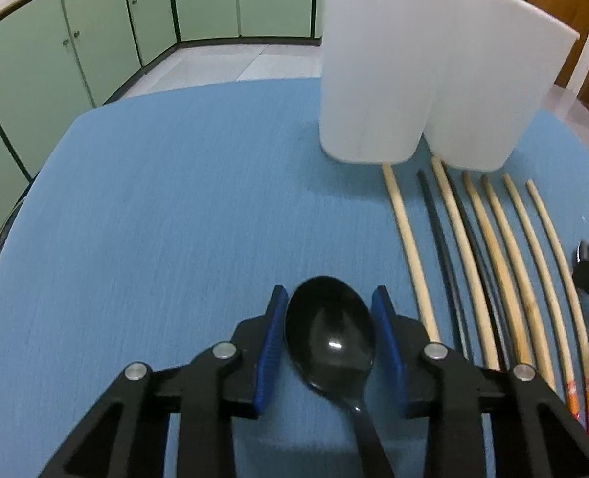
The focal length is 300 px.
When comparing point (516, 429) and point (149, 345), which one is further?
point (149, 345)

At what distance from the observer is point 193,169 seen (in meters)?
0.18

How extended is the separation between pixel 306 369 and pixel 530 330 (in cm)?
11.1

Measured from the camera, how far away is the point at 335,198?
0.534 ft

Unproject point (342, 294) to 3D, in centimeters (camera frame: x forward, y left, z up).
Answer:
(11.0, -1.8, -2.1)

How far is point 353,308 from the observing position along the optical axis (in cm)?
10.7

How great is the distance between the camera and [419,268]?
13.2 centimetres

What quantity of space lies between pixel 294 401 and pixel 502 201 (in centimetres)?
16.9

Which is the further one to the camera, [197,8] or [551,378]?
[197,8]

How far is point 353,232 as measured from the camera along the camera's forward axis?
0.15 metres

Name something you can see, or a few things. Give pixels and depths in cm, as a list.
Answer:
- glossy black plastic spoon (329, 337): 10.2 cm

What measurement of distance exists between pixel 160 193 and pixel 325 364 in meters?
0.14

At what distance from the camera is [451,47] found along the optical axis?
0.324 ft

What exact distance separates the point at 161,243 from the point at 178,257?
15mm

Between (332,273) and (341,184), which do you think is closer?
(332,273)

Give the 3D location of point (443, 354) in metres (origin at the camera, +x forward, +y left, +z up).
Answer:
(0.071, -0.040, -0.032)

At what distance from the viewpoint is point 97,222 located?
160mm
